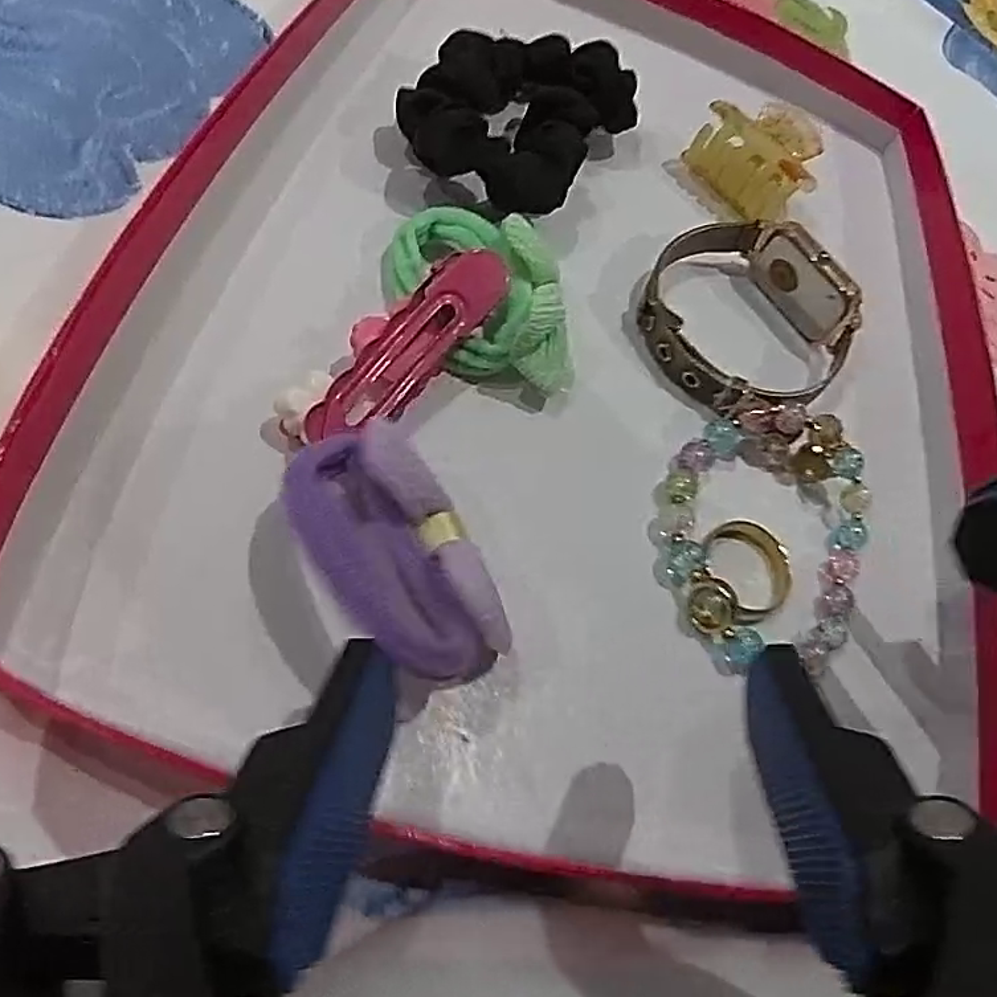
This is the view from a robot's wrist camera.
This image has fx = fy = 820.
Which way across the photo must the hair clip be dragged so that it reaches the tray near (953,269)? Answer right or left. right
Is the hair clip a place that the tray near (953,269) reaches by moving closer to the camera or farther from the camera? closer
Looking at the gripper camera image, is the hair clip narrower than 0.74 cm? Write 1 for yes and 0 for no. 0
